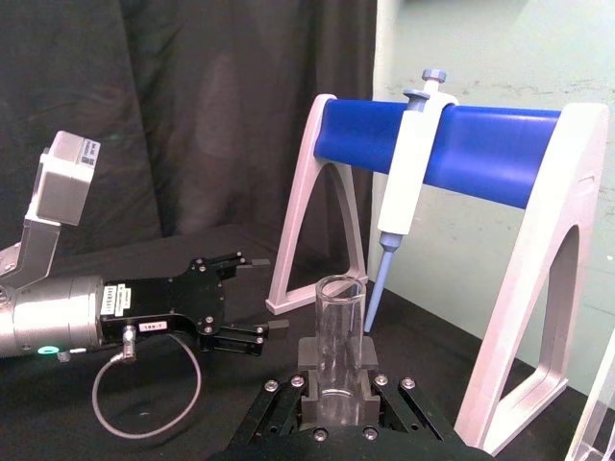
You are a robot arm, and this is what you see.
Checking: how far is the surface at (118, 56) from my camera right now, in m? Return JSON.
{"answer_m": 0.590}
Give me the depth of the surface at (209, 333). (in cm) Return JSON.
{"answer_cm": 30.2}
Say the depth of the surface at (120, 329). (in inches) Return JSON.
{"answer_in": 11.6}
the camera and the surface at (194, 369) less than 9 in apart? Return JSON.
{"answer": false}
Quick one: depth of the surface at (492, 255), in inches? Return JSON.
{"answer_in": 28.9}
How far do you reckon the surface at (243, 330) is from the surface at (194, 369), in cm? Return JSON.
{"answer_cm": 12.1}
